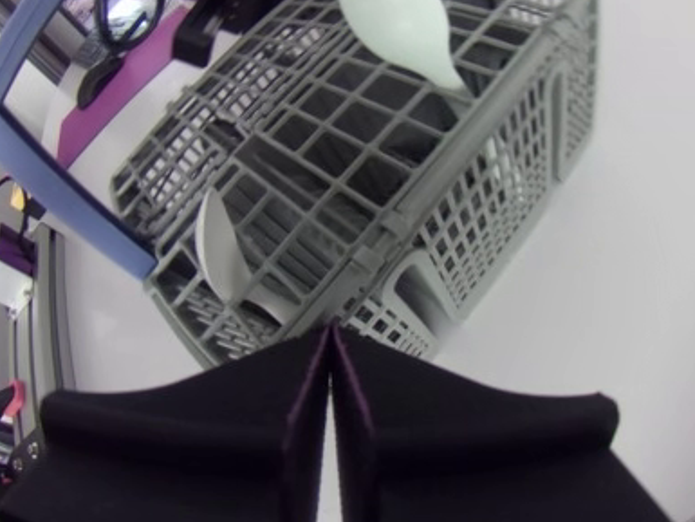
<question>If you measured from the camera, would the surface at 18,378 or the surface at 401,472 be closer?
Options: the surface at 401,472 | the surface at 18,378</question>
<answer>the surface at 401,472</answer>
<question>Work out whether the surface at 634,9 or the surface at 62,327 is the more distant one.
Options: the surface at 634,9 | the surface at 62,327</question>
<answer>the surface at 62,327</answer>
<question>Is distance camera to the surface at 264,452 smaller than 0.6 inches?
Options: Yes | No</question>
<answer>No</answer>
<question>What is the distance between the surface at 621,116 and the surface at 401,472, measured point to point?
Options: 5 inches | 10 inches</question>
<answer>10 inches</answer>
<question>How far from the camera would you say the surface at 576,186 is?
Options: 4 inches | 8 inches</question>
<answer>8 inches</answer>
